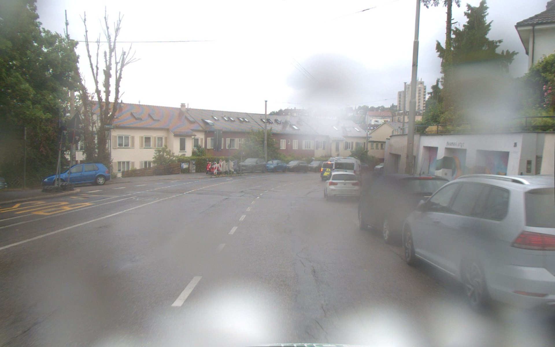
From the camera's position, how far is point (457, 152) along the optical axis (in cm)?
1887

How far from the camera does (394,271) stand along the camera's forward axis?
7.07 m

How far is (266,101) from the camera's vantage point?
197ft

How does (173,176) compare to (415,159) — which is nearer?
(415,159)

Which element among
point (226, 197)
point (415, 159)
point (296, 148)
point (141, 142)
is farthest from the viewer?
point (296, 148)

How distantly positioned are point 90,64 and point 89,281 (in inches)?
1269

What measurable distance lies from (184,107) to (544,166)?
192 feet

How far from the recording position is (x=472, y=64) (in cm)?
3911

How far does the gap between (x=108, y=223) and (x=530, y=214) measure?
1026cm

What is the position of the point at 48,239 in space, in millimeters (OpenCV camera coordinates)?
(-4693, 1312, 9358)

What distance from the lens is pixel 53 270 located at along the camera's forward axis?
6891 millimetres

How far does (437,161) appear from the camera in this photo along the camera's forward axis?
2153 cm

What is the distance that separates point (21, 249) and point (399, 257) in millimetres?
6714

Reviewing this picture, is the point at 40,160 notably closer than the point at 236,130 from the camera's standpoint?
Yes

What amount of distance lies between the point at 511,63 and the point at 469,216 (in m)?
38.0

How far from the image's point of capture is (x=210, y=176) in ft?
139

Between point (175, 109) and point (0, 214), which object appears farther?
point (175, 109)

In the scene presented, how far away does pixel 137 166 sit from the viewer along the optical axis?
56.8m

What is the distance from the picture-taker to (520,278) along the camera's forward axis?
4.40 meters

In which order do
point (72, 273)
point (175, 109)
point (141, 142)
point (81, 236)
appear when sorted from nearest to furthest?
point (72, 273) < point (81, 236) < point (141, 142) < point (175, 109)

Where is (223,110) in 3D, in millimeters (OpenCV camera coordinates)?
(-9046, -8807, 72201)

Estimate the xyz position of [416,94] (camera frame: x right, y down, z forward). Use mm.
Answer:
(6592, -3560, 22910)

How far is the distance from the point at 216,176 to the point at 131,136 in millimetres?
17919
